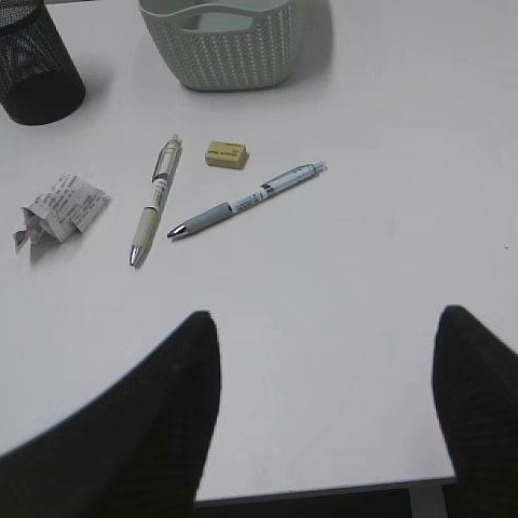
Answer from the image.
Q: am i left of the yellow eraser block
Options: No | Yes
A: No
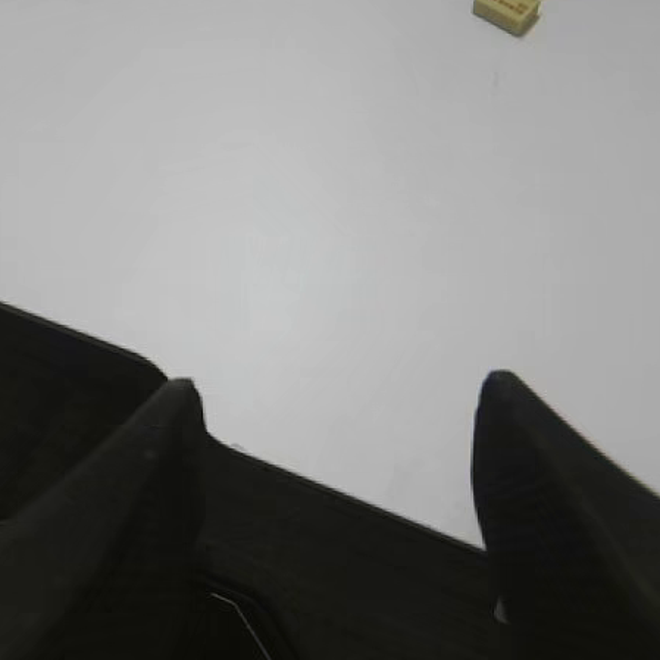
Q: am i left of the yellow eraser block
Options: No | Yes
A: Yes
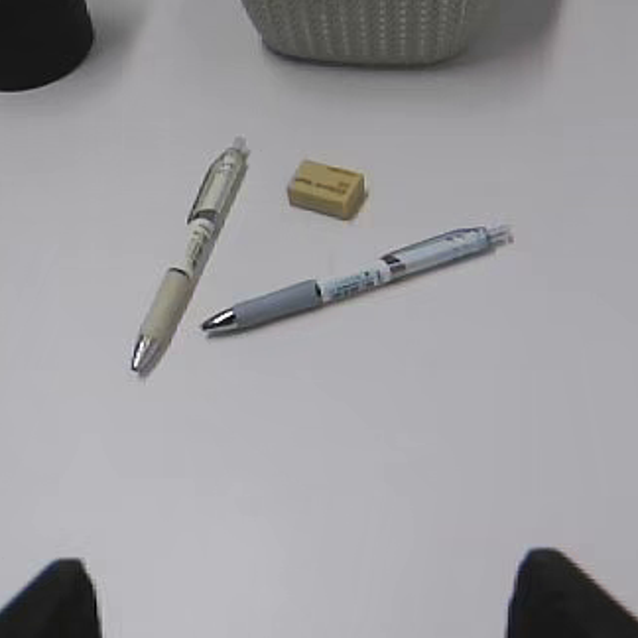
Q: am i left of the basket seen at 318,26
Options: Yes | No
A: Yes
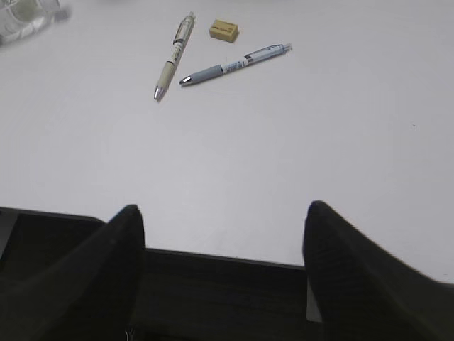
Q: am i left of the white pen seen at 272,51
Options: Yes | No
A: Yes
